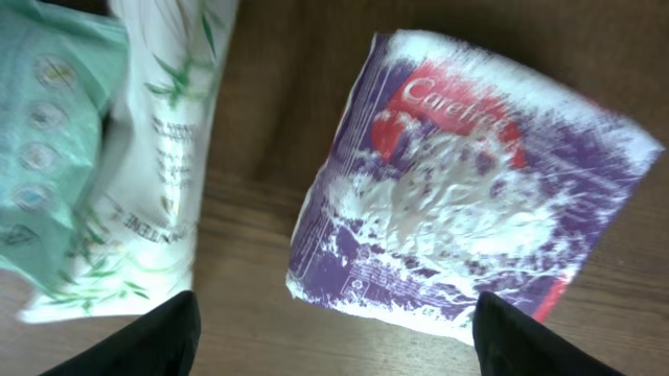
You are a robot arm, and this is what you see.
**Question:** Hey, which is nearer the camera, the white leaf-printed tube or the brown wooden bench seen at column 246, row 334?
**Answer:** The white leaf-printed tube.

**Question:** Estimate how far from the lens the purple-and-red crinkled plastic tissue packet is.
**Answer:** About 12.9 cm.

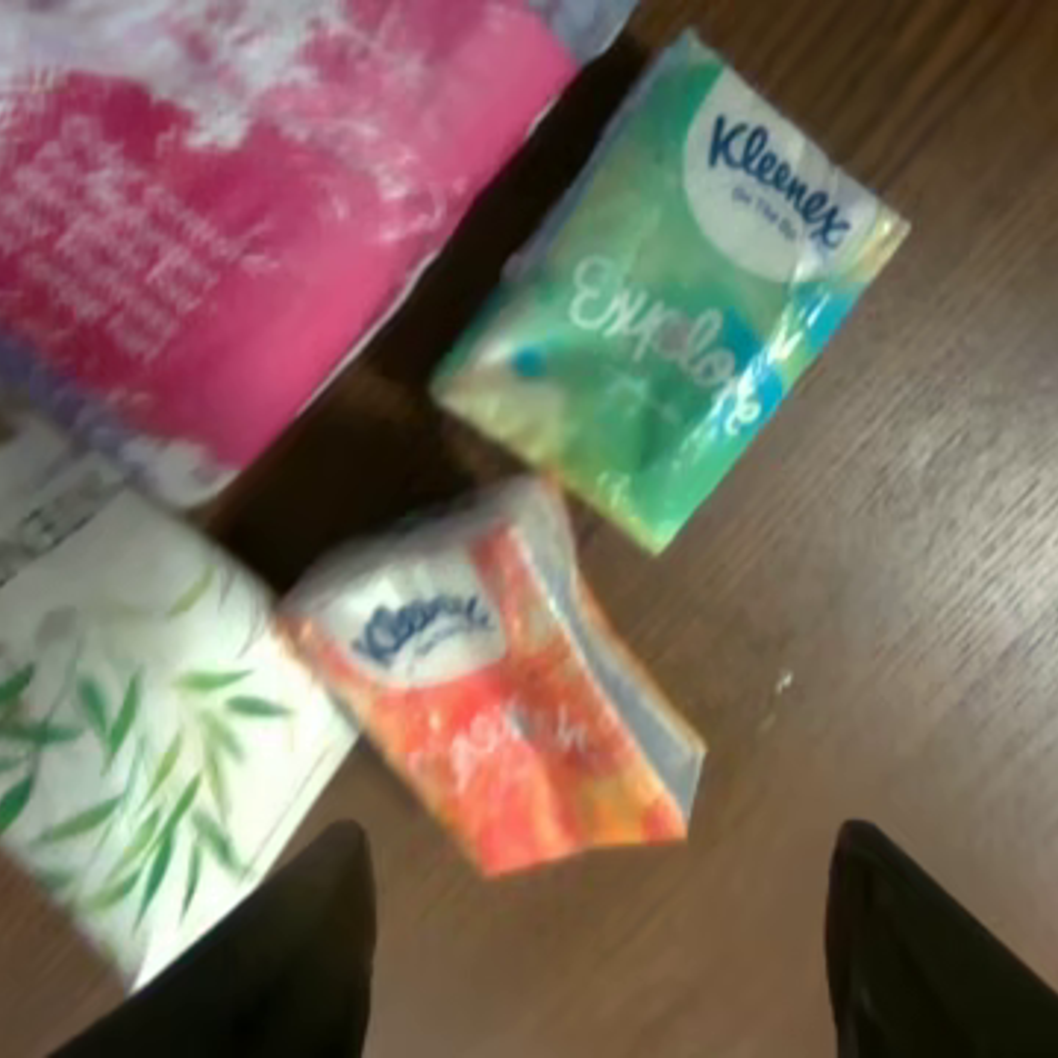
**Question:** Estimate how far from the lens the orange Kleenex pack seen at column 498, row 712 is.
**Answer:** About 17.7 cm.

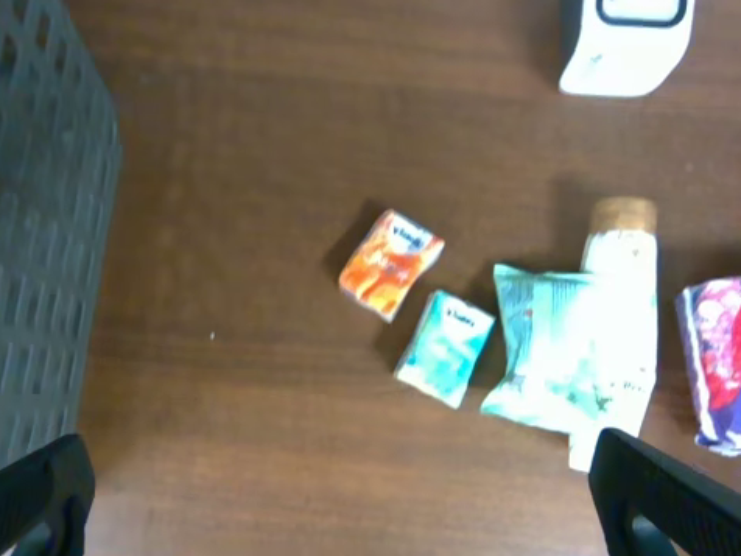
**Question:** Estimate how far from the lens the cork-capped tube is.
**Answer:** About 38.1 cm.

